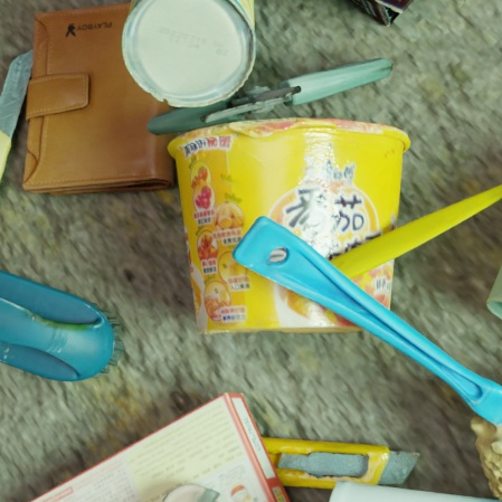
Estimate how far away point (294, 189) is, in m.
0.528
